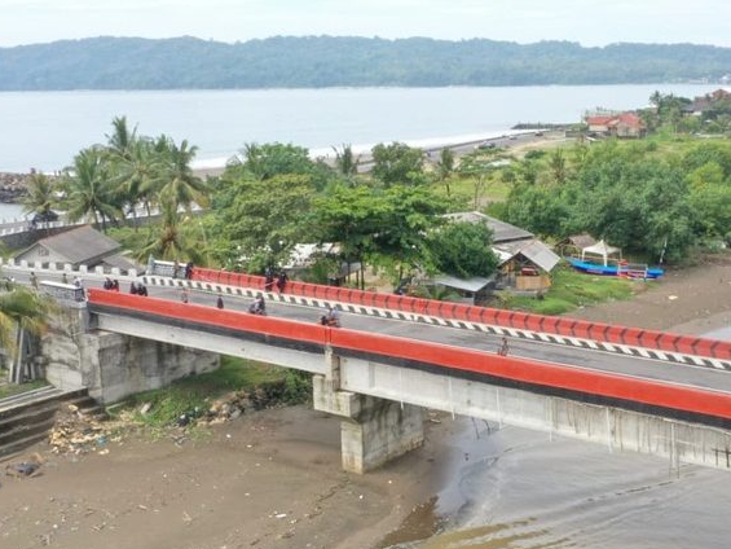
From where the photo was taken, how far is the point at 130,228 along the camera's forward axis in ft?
247

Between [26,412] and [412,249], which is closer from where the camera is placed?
[26,412]

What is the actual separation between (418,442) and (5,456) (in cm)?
1586

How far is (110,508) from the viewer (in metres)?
30.6

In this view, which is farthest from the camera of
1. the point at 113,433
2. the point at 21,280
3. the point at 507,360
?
the point at 21,280

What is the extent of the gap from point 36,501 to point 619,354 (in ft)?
67.1

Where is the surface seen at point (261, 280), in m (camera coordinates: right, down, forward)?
(-4.66, 0.26, 40.37)

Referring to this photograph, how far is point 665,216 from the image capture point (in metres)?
64.1

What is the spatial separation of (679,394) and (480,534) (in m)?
8.83

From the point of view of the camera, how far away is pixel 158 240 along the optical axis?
48.5 metres

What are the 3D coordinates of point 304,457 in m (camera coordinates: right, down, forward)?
(-2.30, 7.03, 33.97)

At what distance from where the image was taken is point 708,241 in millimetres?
69736

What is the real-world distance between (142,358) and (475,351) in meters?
18.6

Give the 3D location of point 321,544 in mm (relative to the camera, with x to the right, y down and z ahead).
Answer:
(-1349, 8451, 27664)

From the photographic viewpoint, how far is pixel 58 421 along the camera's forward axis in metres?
37.5

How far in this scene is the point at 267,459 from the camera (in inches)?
1341

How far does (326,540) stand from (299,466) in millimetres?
5638

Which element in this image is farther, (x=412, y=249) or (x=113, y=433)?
(x=412, y=249)

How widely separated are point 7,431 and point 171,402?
21.4 feet

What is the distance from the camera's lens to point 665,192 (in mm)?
66003

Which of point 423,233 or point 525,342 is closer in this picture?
point 525,342

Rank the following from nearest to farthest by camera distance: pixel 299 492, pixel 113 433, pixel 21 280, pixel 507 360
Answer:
pixel 507 360 < pixel 299 492 < pixel 113 433 < pixel 21 280

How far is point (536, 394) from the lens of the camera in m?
26.1
